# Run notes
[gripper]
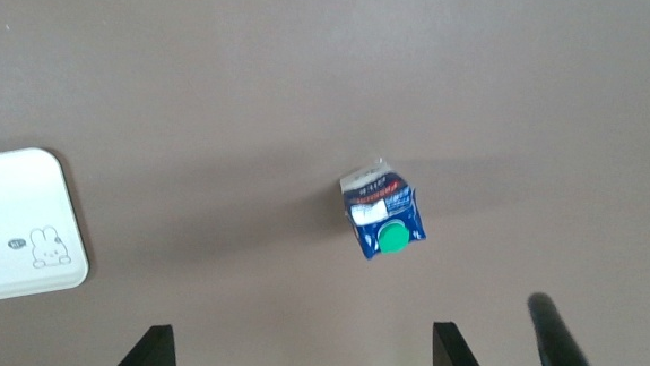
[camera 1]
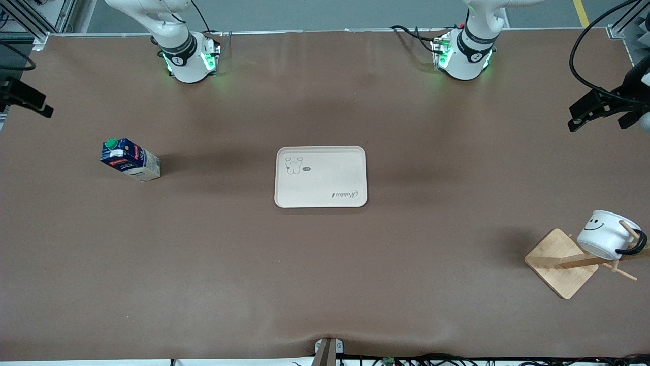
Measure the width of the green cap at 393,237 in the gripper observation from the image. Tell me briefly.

I'd put it at 3.2 cm.

